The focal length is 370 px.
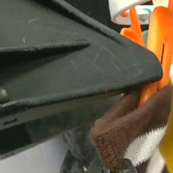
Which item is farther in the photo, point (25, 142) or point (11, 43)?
point (25, 142)

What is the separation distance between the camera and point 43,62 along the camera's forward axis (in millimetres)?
146

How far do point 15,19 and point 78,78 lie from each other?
1.35 inches

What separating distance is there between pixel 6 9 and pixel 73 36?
0.029 meters

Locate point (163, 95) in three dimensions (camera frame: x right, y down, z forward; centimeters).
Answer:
(3.4, 0.4, 16.0)

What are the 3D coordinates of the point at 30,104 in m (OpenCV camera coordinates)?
(-0.019, 0.007, 0.132)

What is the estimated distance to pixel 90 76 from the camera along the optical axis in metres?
0.149

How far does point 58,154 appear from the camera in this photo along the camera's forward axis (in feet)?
2.510

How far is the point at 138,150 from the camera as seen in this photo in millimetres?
146

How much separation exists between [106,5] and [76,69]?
1.460 ft

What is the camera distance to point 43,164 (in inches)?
29.10

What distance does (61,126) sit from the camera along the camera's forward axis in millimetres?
203

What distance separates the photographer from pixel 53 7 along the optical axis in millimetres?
157

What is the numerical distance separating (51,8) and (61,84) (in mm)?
35

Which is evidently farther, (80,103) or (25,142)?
(25,142)

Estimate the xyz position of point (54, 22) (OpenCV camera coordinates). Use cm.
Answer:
(-1.3, -2.6, 15.5)

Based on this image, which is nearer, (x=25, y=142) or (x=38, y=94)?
(x=38, y=94)

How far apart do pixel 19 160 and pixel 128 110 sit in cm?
58.4

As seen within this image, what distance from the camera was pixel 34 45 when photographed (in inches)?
5.59

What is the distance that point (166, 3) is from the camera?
19.9 centimetres

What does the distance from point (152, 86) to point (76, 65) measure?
36 mm
